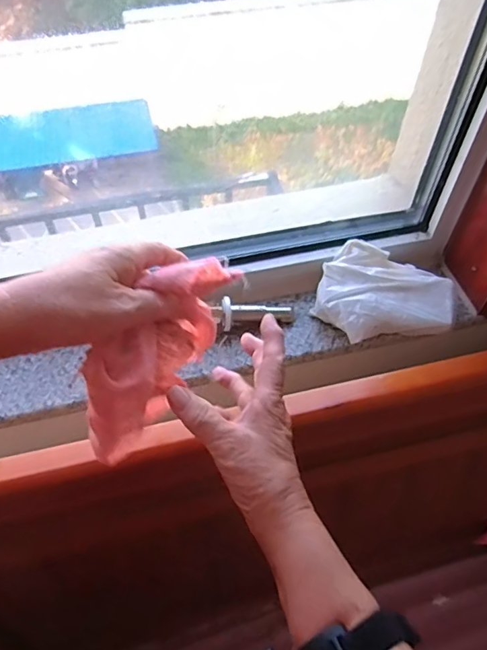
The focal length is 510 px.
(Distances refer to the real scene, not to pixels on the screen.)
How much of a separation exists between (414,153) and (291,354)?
0.384m

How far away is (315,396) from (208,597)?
48.4 centimetres

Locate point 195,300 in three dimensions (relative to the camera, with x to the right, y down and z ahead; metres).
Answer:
(-0.039, -0.020, 0.409)

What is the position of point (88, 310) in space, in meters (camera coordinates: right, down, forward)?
(-0.097, -0.009, 0.315)

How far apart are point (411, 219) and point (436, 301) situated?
13.9cm

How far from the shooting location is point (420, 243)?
665 millimetres

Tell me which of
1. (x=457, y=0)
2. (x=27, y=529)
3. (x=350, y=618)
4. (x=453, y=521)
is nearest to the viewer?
(x=350, y=618)

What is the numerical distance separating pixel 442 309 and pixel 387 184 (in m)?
0.304

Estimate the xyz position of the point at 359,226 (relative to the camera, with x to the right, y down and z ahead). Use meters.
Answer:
(0.146, -0.123, 0.638)

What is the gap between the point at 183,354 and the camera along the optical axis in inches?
16.10

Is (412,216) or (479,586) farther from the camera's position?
(479,586)

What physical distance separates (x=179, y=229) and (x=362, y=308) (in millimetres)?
315

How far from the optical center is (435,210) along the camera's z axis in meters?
0.616

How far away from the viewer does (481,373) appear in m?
0.542

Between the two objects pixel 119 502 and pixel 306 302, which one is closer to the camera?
pixel 119 502

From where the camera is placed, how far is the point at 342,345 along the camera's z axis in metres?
0.593

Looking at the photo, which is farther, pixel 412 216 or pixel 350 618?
pixel 412 216

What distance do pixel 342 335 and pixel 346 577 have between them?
319 millimetres

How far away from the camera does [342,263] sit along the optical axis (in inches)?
23.77

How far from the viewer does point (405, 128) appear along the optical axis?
2.439 feet

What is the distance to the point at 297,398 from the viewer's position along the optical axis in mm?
515

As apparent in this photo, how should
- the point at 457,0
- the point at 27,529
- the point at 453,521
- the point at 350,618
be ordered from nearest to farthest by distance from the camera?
the point at 350,618, the point at 27,529, the point at 457,0, the point at 453,521

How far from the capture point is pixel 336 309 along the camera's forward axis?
0.582 m
